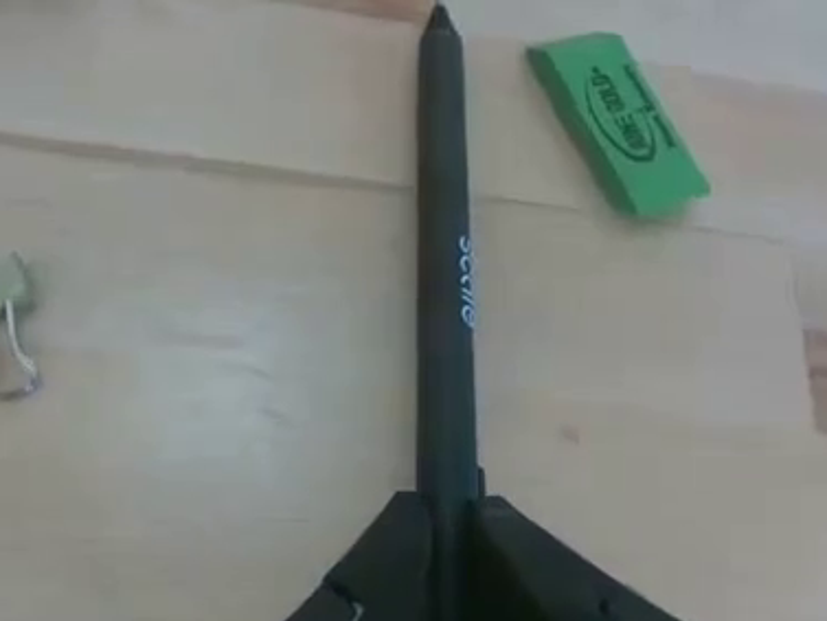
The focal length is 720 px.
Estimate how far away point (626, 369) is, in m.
0.140
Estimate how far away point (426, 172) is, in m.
0.143
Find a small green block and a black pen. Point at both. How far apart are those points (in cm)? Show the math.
Small green block: pixel (617, 93), depth ≈ 15.5 cm
Black pen: pixel (442, 262), depth ≈ 13.4 cm
Offset in the image plane ≈ 5.7 cm
Depth offset = 15.5 - 13.4 = 2.1 cm
Total distance = √(offset in the image plane² + depth offset²) = √(5.7² + 2.1²) = 6.1 cm
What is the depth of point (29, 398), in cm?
12.3
